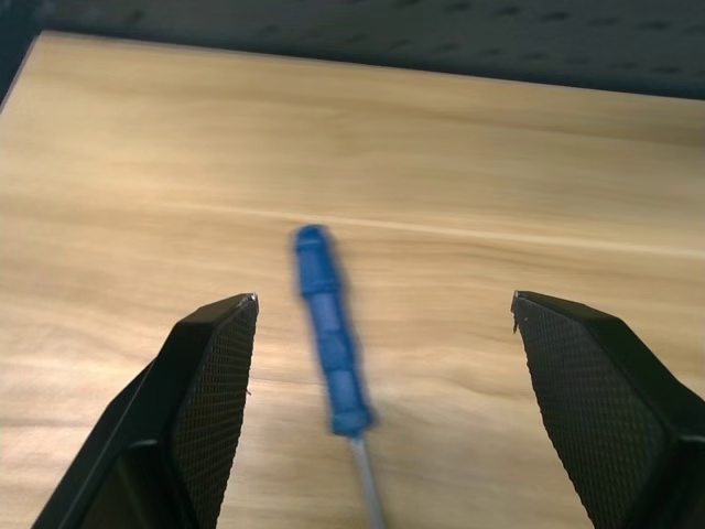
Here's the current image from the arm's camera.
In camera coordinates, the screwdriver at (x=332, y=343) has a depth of 7 in.
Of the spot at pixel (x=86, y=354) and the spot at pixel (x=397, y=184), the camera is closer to the spot at pixel (x=86, y=354).
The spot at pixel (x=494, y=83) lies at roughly 10 in from the camera.
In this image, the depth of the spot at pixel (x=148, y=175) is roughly 9 in.
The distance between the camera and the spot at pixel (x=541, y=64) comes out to 9 in.
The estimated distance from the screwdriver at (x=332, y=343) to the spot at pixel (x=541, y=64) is 7 in.
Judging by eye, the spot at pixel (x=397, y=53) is 9 in from the camera.
